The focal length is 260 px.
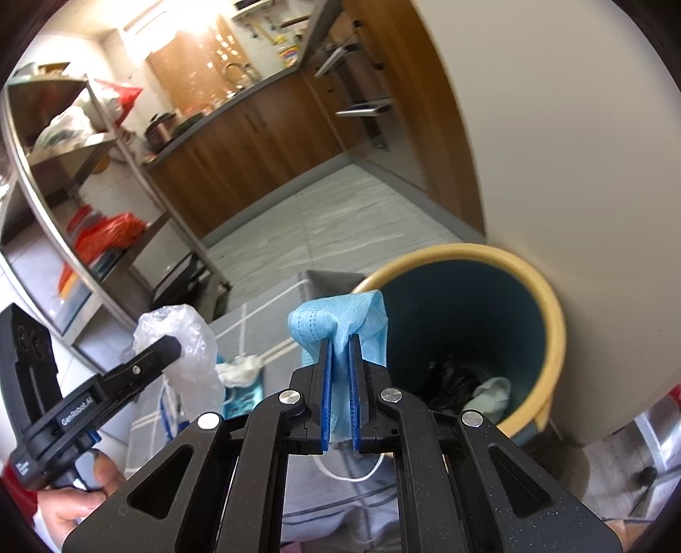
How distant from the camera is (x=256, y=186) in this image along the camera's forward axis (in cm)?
158.5

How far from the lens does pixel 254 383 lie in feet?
1.09

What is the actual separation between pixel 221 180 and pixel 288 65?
0.97m

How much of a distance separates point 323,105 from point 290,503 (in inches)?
67.93

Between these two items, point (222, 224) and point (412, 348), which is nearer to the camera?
point (412, 348)

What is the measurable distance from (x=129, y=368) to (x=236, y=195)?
169.7cm

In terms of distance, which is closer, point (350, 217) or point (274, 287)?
point (274, 287)

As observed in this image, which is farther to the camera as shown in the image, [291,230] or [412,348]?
[291,230]

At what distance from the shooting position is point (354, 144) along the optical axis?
125.0cm

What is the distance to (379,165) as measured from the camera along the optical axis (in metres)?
1.07

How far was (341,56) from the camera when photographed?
0.60 m

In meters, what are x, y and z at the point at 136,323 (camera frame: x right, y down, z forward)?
(-0.501, 0.104, 0.489)

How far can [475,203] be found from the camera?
48.4 cm

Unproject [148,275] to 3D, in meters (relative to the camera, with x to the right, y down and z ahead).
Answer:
(-0.927, -0.029, 1.008)

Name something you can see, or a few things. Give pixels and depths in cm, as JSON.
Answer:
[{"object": "blue face mask", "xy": [341, 319], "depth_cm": 12.3}, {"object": "trash bin", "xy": [549, 306], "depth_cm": 19.2}]

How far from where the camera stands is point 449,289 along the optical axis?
33.9cm

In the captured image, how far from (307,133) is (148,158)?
1.13 m

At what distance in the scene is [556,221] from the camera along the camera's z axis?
6.59 inches
